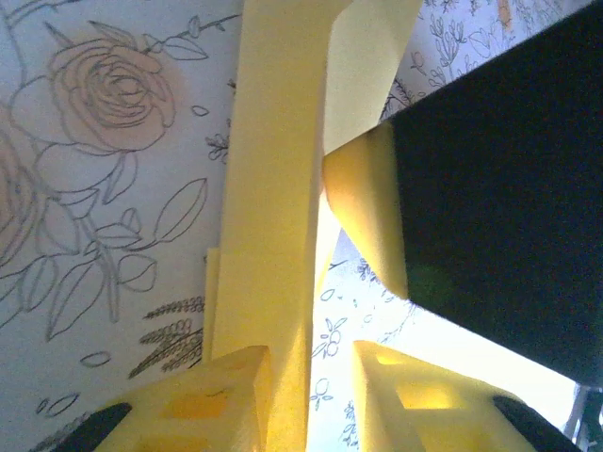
What depth does the camera see the surface at (433, 202) at? Answer in a sentence.
Answer: It's 6.1 cm away.
What is the distance between the camera and the surface at (382, 200)? Answer in a sentence.
Answer: I'd say 6.7 cm.
Between the surface at (166, 354) and the surface at (229, 389), which is at greater depth? Answer in a sentence.
Answer: The farther one is the surface at (166, 354).
